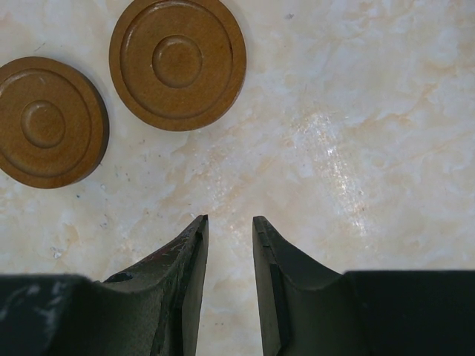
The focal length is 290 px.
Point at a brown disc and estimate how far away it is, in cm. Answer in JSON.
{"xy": [53, 115], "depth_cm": 24.3}
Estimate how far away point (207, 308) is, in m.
0.27
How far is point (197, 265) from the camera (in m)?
0.10
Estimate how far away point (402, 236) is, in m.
0.24
